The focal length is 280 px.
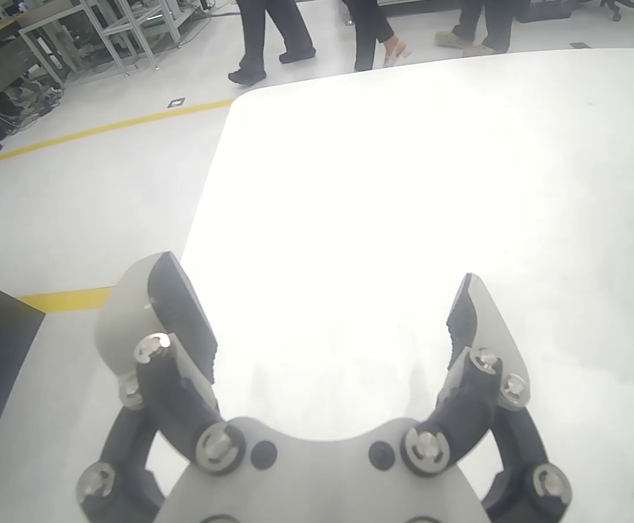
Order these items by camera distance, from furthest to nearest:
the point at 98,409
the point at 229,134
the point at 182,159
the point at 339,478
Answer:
the point at 182,159
the point at 98,409
the point at 229,134
the point at 339,478

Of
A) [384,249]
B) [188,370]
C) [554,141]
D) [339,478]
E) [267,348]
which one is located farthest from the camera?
[554,141]

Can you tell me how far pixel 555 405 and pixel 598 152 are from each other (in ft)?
0.978

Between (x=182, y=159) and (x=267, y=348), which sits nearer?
(x=267, y=348)

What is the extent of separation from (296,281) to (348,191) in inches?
4.83

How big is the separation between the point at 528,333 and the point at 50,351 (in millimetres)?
1634

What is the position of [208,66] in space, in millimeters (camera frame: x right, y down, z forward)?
(-982, -1763, 2471)

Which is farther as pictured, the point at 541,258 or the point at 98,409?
the point at 98,409

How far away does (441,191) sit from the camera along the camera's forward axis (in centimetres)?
28.8

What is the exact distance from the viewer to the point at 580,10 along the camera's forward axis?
216.3 centimetres

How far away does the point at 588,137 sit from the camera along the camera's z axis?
0.301 m

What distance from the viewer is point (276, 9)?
71.72 inches

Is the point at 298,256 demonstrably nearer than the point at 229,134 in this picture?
Yes

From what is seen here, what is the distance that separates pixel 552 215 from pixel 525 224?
3.0 cm

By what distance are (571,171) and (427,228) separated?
17.7 centimetres

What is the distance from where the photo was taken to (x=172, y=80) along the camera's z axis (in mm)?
2432

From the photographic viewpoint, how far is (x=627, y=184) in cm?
25.4

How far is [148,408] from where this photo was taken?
6.8 centimetres

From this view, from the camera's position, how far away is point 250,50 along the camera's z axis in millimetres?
1867

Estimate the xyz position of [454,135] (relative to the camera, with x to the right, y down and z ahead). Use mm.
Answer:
(171, -157, 335)

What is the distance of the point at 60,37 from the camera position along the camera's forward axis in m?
2.708

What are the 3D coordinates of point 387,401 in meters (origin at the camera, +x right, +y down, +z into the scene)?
(0.048, 0.096, 0.186)

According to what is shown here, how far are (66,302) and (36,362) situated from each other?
0.901ft
